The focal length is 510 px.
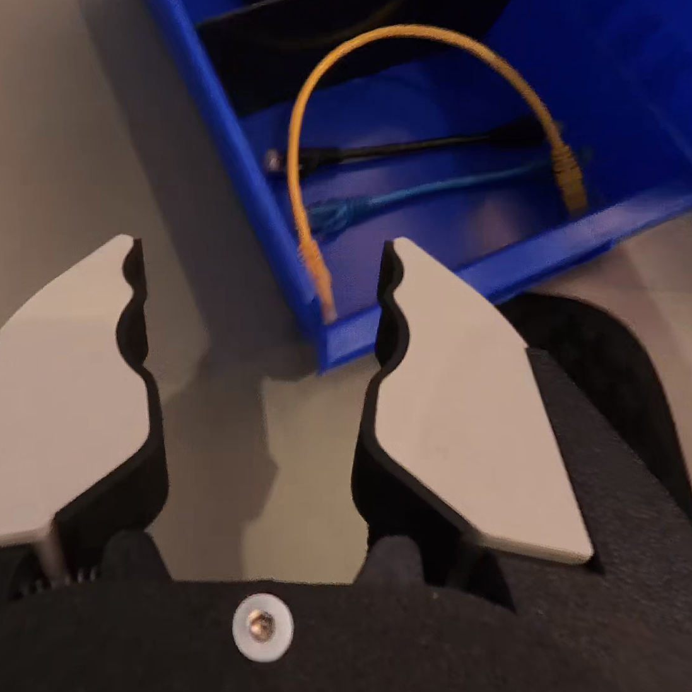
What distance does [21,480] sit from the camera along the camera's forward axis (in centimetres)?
6.4

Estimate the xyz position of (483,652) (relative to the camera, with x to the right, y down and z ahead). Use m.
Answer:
(0.012, 0.028, 0.055)

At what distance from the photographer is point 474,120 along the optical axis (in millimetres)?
297

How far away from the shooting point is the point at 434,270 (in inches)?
4.55

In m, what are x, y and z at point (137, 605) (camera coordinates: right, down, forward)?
(-0.021, 0.025, 0.053)

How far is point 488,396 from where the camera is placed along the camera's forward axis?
0.087 m

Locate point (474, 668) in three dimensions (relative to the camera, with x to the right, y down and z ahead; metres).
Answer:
(0.011, 0.029, 0.054)

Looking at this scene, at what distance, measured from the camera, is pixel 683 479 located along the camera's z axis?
0.830 ft

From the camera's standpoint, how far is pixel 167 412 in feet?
0.765

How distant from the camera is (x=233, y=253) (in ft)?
0.836

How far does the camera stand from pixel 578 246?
0.225m

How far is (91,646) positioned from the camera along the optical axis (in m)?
0.049
